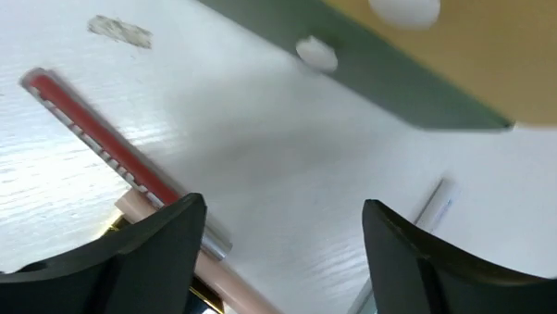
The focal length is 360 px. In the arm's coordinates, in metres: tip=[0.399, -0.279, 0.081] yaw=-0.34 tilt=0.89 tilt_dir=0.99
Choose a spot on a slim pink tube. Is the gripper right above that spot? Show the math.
Slim pink tube: at (235, 291)
Going straight down, the gripper lands at: (253, 190)
Gap right in the picture ≈ -0.012 m
Gap up in the picture ≈ -0.057 m
Picture right, in the arm's axes = (cos(yaw), sin(yaw)) = (cos(-0.34), sin(-0.34)) = (0.943, -0.333)
Picture up, in the arm's axes = (-sin(yaw), cos(yaw)) = (0.333, 0.943)
Move = gap right · picture right + gap up · picture up = -0.012 · (0.943, -0.333) + (-0.057) · (0.333, 0.943) = (-0.030, -0.050) m
Target = tip + move = (0.399, -0.279) + (-0.030, -0.050) = (0.369, -0.329) m
Distance to move = √((-0.030)² + (-0.050)²) = 0.058 m
Lined up (within 0.02 m)? 0.058 ≥ 0.02, so no
